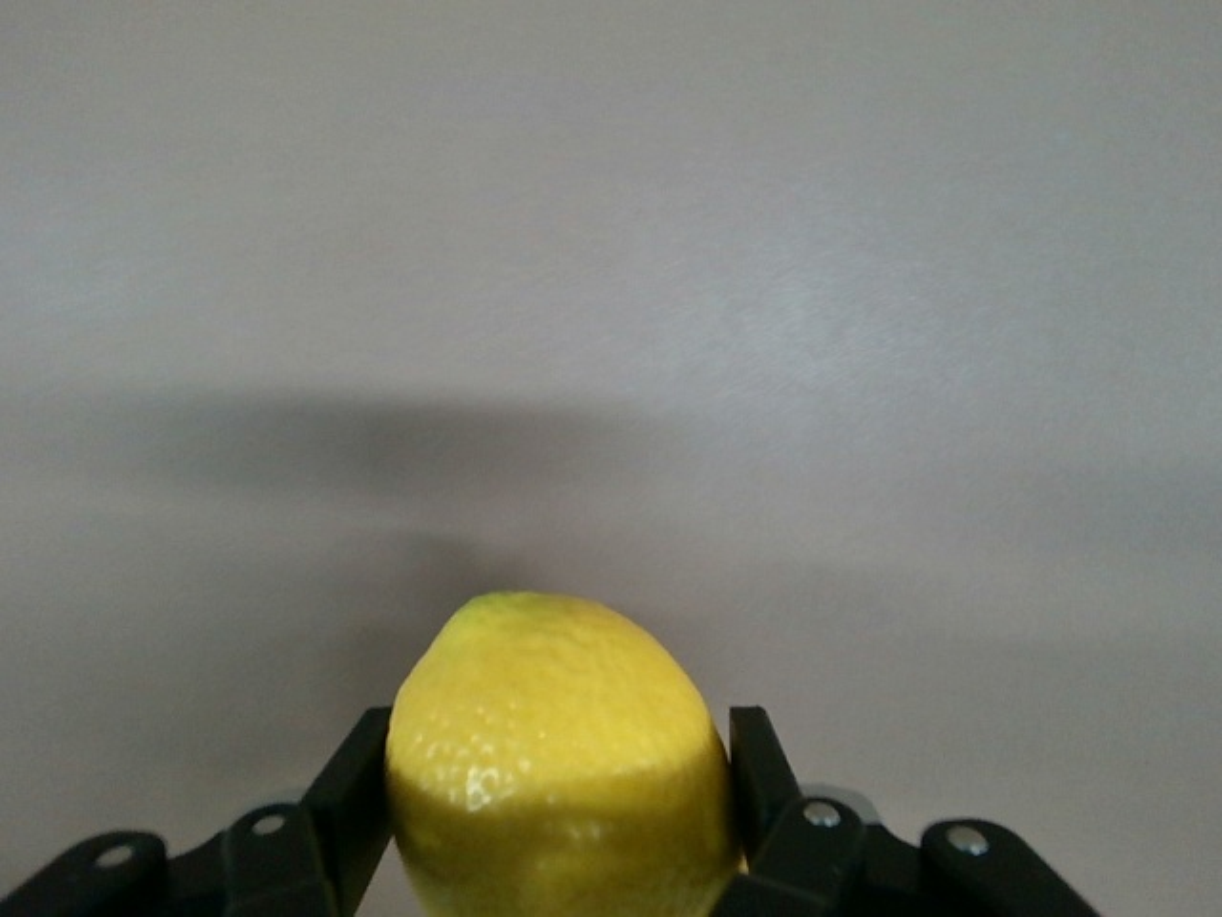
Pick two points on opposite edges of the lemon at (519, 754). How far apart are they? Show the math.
True size ≈ 6.2 cm
Edge pixels: (386, 754), (724, 754)
Apparent size = 724 - 386 = 338 px
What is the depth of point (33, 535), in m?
0.22
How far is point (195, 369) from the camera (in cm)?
21.7
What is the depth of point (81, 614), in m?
0.22
